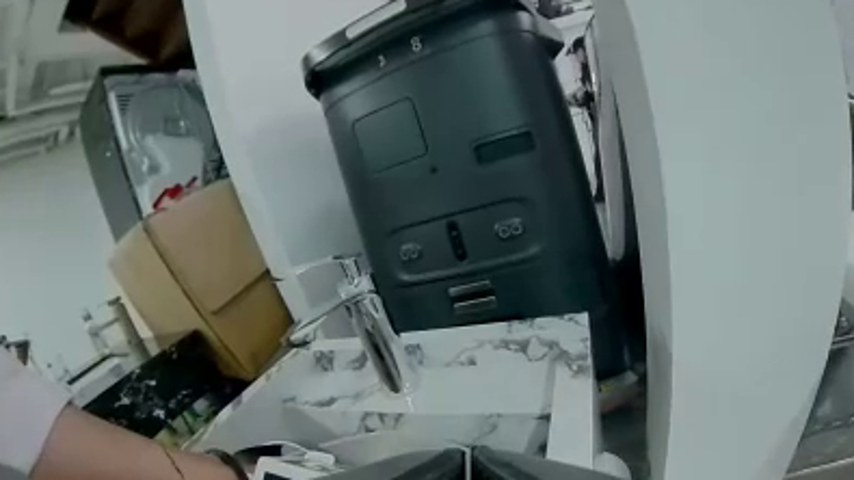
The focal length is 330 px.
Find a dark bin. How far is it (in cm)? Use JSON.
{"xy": [452, 135], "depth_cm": 61.2}
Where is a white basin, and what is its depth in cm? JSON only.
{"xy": [506, 385], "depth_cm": 34.1}
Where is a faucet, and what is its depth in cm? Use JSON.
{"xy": [362, 303], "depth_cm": 33.7}
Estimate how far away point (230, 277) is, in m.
0.710
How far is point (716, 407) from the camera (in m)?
0.339
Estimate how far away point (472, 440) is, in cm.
33.1
